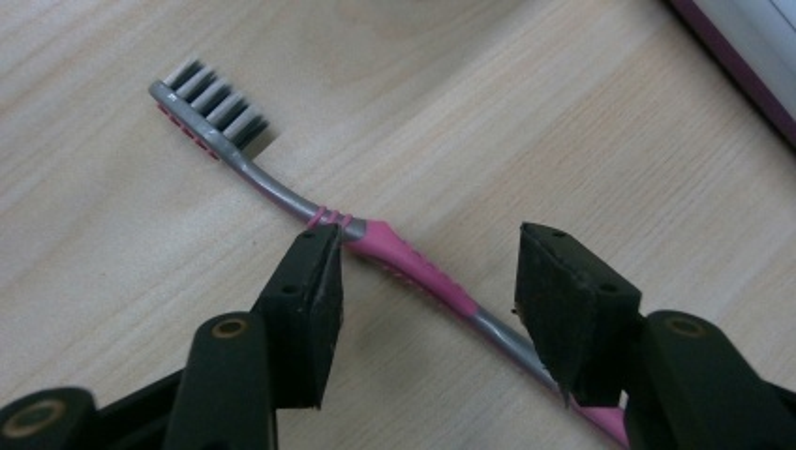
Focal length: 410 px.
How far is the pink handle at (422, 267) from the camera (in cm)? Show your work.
Physical span ≈ 3.7 cm
Endpoints: (364, 233), (471, 296)
Span in pixels = √((471 − 364)² + (296 − 233)²) = 124 px
Depth = focal length × physical span / span in pixels = 410 × 3.7 / 124 = 12.2 cm
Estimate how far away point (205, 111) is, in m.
0.115
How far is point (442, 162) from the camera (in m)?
0.125
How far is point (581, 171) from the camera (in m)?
0.129
